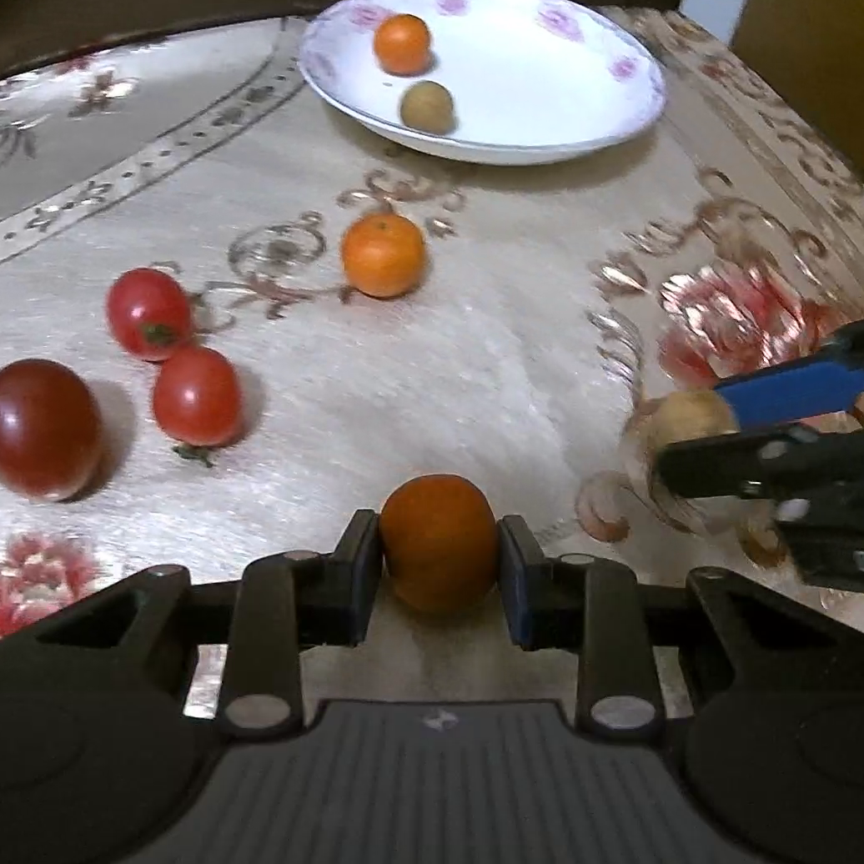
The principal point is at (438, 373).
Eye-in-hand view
Could you estimate the x, y, z coordinates of the mandarin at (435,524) relative to the camera? I'd like them in centimeters, and the axes are x right, y down, z forward. Answer: (0.0, 3.1, 13.4)
